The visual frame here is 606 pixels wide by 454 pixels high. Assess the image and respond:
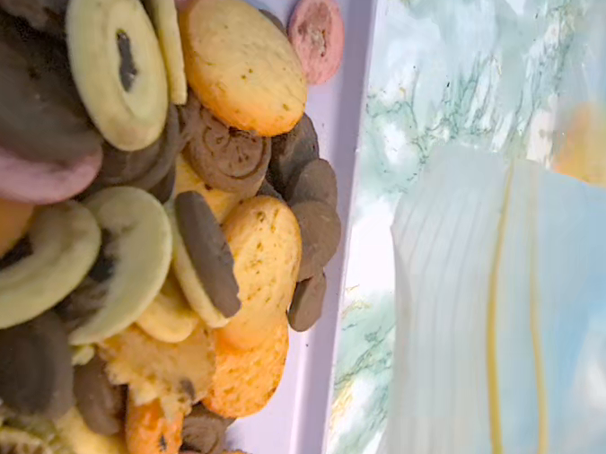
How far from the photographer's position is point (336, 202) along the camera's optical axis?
0.232 metres

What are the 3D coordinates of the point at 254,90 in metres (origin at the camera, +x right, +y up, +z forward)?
(-0.012, 0.036, 0.168)

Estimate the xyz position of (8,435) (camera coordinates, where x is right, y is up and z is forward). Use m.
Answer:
(-0.058, -0.039, 0.129)

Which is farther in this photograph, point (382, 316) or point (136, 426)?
point (382, 316)

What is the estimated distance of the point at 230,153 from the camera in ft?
0.571

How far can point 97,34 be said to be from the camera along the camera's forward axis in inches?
4.26

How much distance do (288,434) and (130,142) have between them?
0.613 ft

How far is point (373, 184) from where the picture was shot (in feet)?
0.949

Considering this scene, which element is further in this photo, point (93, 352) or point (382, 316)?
point (382, 316)

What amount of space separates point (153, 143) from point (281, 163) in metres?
0.088

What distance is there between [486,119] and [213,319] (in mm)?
307

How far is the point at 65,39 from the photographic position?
0.362 feet

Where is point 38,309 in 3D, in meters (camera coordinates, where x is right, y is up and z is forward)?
(-0.044, -0.013, 0.108)

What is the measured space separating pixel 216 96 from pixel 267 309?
2.42 inches

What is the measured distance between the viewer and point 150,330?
0.418 feet

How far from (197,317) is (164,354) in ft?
0.046

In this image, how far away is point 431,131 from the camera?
13.01 inches

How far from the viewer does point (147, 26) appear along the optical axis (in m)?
0.124

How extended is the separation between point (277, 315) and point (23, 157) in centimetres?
10.5

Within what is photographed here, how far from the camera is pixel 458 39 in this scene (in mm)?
335
